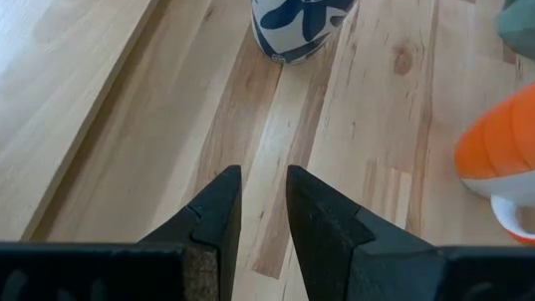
### Should a rope on the orange mug at (505, 150) be pulled rightwards to centre it in the frame?
[A] no
[B] yes
[A] no

### Looking from the bottom of the picture upward, is the handle at (505, 207) seen later than the orange mug at (505, 150)?
[A] no
[B] yes
[A] no

